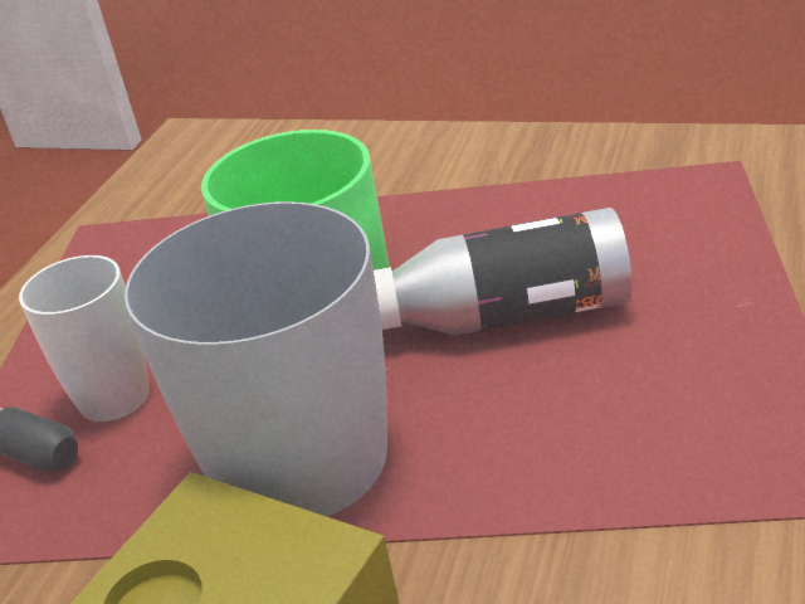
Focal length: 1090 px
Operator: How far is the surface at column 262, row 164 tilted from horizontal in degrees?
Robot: 90
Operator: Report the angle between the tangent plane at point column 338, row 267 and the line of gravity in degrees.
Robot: 3
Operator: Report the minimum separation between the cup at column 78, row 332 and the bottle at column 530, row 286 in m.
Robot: 0.114
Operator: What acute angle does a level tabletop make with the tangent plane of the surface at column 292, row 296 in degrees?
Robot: 86
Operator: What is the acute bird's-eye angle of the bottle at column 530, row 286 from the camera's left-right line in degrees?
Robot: 7
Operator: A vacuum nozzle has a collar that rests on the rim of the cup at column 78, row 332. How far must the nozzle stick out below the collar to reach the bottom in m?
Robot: 0.063
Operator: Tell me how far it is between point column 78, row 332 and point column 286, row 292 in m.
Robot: 0.097
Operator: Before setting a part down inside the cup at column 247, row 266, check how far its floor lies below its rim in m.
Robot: 0.099
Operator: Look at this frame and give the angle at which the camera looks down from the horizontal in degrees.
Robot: 35
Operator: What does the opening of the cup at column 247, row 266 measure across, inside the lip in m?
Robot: 0.097
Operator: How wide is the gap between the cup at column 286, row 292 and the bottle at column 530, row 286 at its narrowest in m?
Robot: 0.032
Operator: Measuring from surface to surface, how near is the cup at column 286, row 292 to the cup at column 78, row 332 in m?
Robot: 0.045
